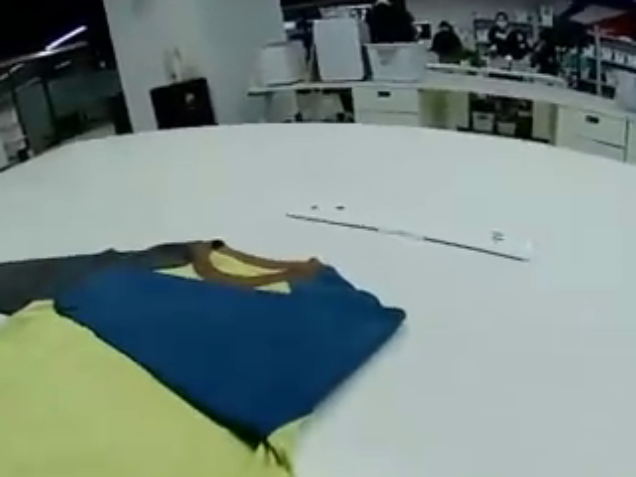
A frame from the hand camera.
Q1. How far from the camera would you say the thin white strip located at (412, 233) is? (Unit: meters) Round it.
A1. Approximately 0.46 m

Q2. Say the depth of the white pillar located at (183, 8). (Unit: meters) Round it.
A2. Approximately 2.56 m

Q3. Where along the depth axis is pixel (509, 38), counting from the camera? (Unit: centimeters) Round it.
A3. Approximately 482 cm

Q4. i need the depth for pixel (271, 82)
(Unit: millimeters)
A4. Approximately 2674 mm

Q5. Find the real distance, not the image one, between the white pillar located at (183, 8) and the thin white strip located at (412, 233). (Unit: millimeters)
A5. Approximately 2845 mm

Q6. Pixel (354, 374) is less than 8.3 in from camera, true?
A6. No

